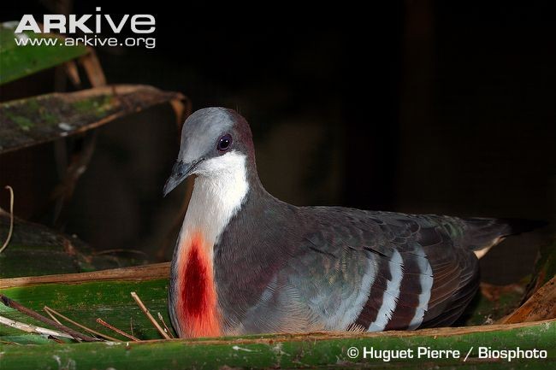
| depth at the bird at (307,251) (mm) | 775 |
